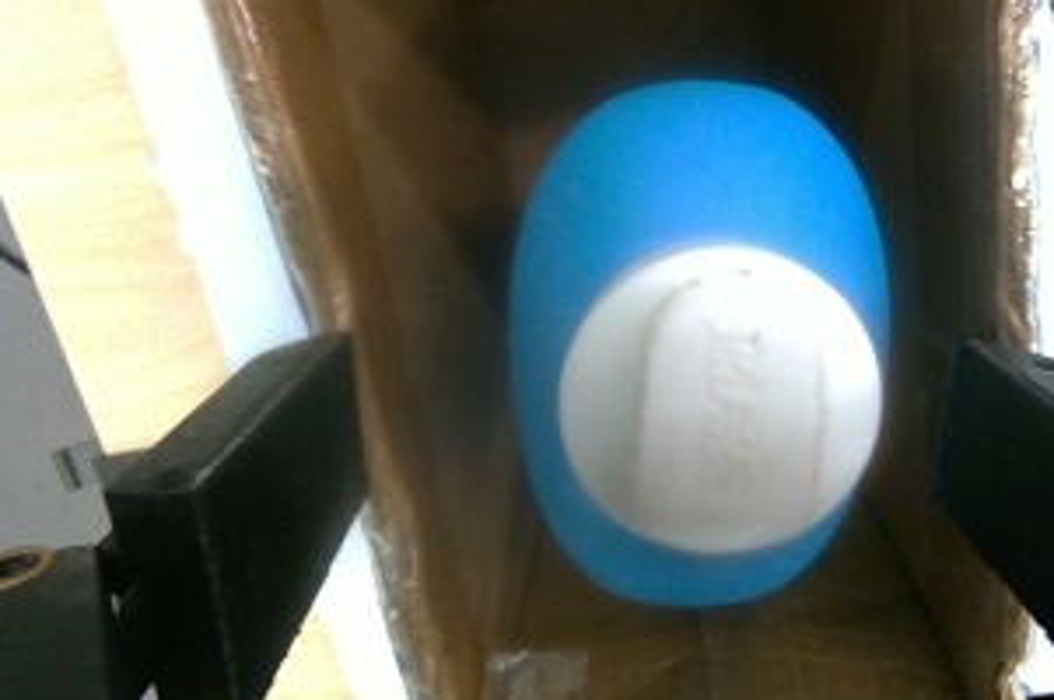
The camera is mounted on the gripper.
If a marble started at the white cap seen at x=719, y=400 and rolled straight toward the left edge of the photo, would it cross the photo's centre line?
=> Yes
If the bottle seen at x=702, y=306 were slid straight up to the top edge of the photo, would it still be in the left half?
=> No
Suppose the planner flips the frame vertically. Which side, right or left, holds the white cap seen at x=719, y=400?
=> Right
